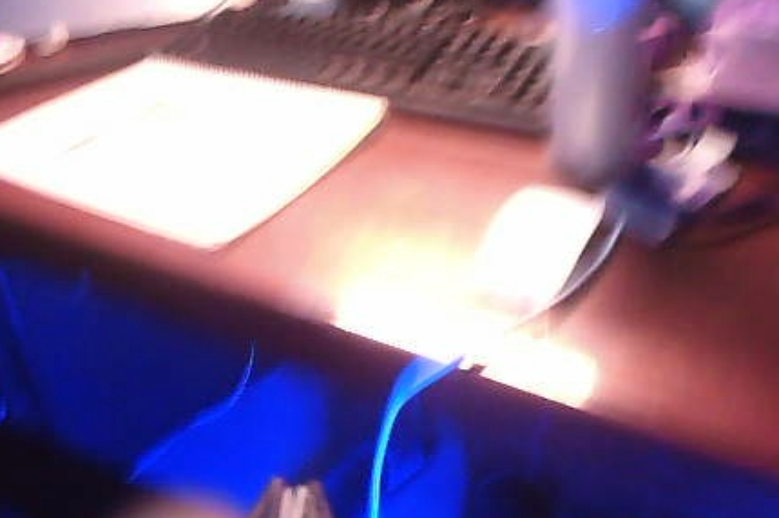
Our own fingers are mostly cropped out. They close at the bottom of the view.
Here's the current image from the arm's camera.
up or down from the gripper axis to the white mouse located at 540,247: down
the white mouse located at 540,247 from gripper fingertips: 17.0 inches
